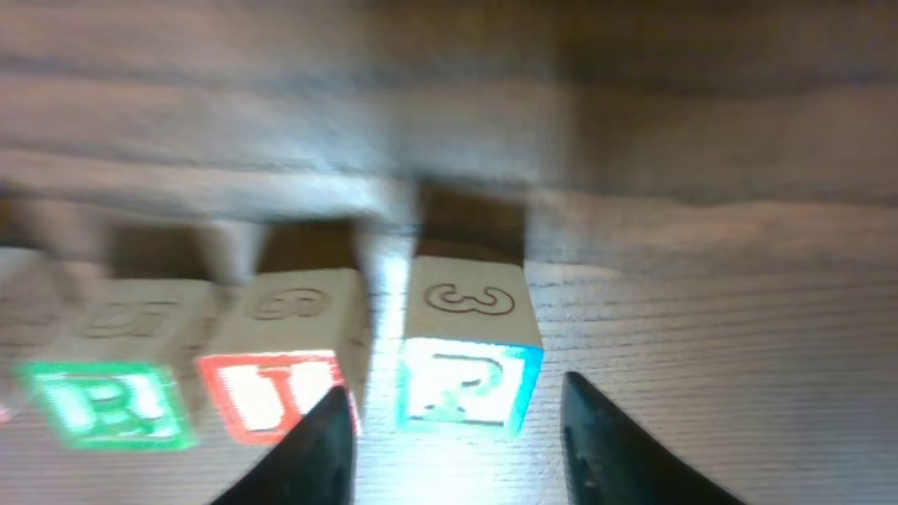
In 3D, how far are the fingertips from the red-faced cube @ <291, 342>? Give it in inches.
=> 1.4
